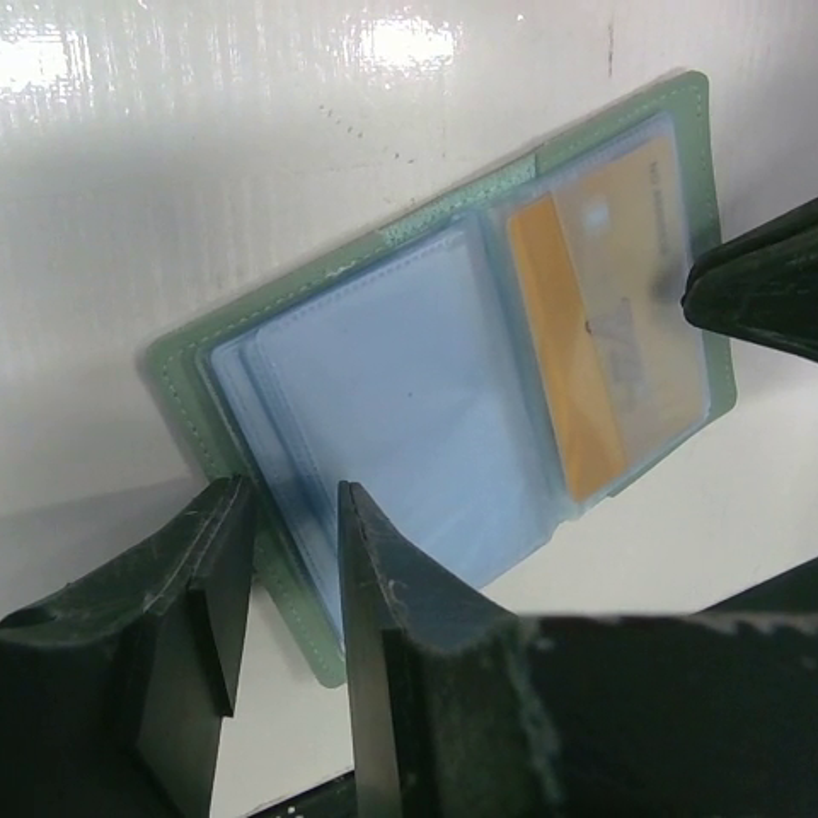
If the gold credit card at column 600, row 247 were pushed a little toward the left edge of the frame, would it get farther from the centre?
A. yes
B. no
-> B. no
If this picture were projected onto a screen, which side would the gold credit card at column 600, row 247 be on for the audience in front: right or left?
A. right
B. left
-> A. right
